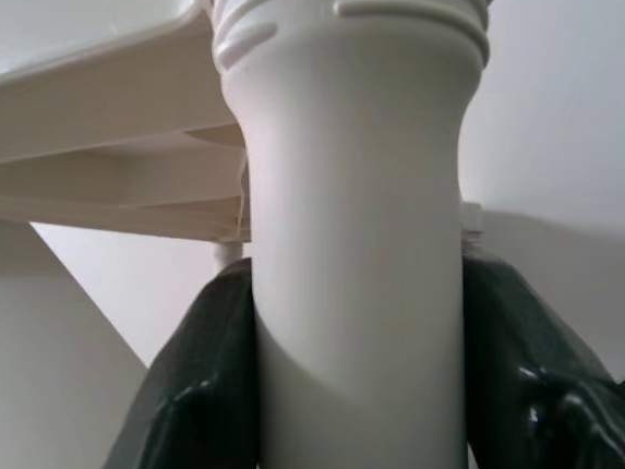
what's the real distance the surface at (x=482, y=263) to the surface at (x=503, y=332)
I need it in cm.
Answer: 1.5
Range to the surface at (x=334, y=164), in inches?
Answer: 2.5
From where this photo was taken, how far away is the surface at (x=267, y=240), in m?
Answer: 0.069
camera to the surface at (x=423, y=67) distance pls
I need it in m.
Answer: 0.061
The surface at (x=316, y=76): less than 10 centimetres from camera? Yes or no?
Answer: yes
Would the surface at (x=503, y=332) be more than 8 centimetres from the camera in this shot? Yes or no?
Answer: no
